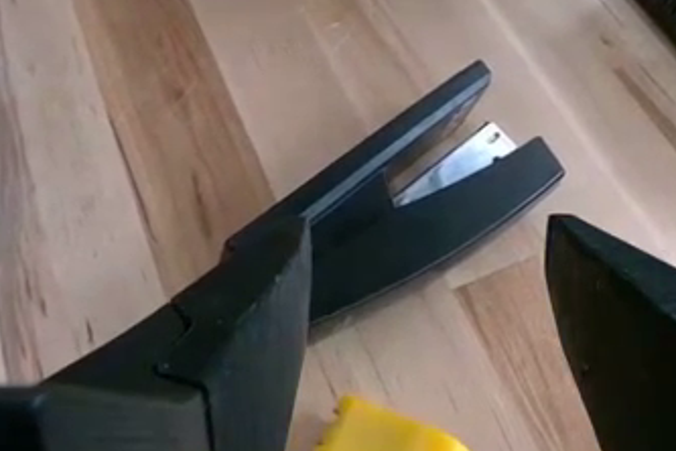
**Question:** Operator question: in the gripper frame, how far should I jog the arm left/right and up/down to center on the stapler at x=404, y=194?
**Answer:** 0.002 m to the left and 0.038 m down

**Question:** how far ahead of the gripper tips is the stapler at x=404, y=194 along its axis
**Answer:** about 0.097 m

